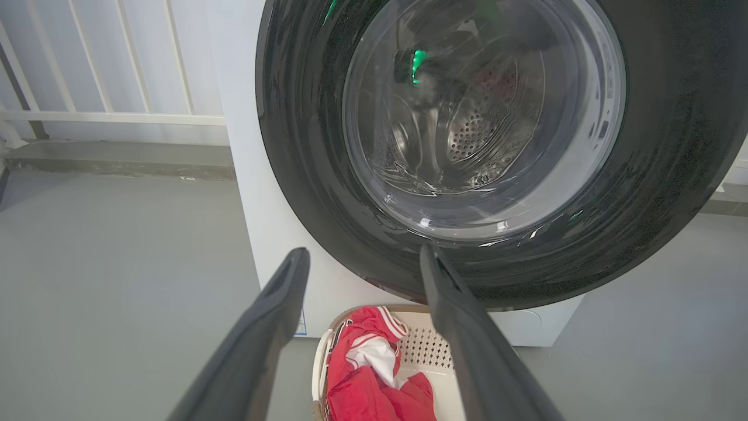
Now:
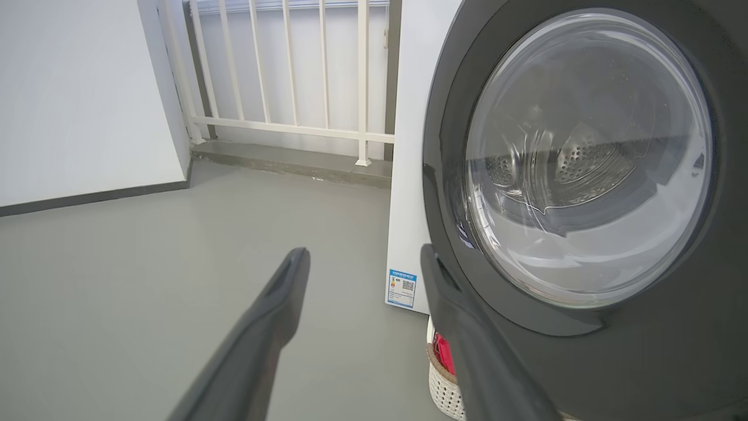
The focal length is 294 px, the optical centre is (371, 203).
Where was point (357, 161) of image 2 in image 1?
hidden
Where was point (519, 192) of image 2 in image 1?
[405, 184]
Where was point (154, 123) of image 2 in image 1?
out of view
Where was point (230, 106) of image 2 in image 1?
[53, 95]
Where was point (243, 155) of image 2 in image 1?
[82, 157]
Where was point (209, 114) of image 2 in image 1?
[26, 108]
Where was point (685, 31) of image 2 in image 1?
out of view
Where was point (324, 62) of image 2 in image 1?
[172, 30]
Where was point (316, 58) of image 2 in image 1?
[162, 26]
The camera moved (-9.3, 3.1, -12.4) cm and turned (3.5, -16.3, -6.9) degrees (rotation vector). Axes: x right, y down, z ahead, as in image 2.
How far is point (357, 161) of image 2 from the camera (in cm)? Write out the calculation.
Match in image 1: hidden, so can't triangulate
Depth by eye ≈ 142.0 cm
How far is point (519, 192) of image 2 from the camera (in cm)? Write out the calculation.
Match in image 1: (405, 184)
Lens distortion: small
Corrected for the turn = (405, 184) rotated by (-3.5, 16.3, 6.9) degrees = (496, 211)
Shift in x = 496 − 519 = -23 px
Pixels from centre = 496 − 371 = 125 px
Depth = (focal length × move right − pixels from centre × move ahead) / shift = (294 × (-9.3) − 125 × (-12.4)) / (-23) = (-2734.2 − (-1550)) / (-23) = -1184.2 / (-23) = 51.5 cm
